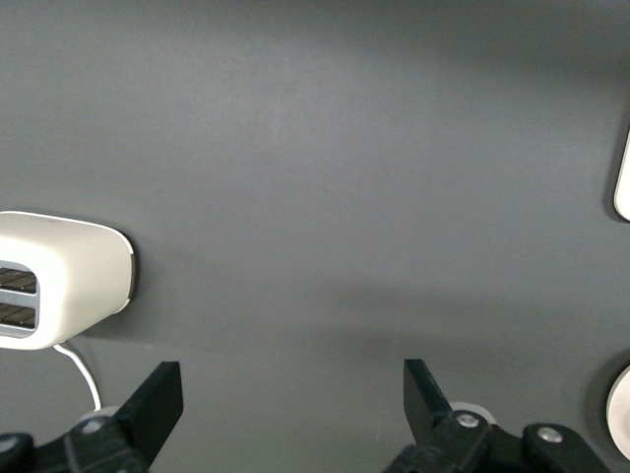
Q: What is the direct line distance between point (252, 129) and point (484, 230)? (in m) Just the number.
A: 0.361
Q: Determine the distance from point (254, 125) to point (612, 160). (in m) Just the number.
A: 0.498
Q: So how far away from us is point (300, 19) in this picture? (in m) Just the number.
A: 0.514
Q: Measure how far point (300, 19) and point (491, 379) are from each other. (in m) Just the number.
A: 0.592
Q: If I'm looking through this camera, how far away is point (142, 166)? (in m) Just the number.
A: 0.556
